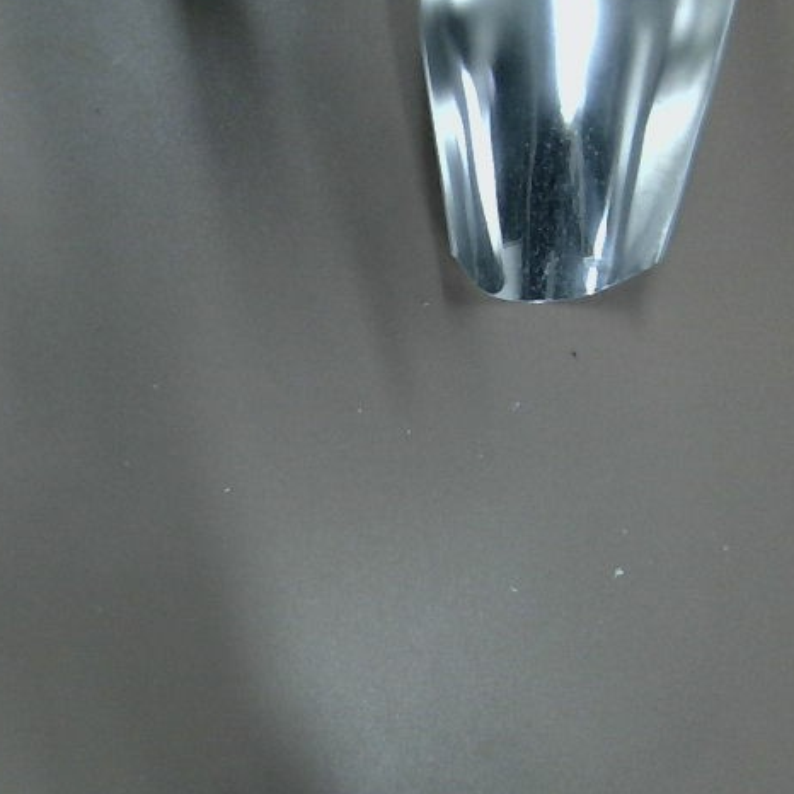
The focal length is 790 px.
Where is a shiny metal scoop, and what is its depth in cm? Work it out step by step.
Location: (544, 149)
Opposite edges: (437, 139), (696, 139)
Size in pixels = 696 - 437 = 259 px
Actual size: about 8.2 cm
Depth = focal length * actual size / size in pixels = 790 * 8.2 / 259 = 25.0 cm
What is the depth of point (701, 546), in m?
0.283
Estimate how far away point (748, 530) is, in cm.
28.3
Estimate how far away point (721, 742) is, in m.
0.285
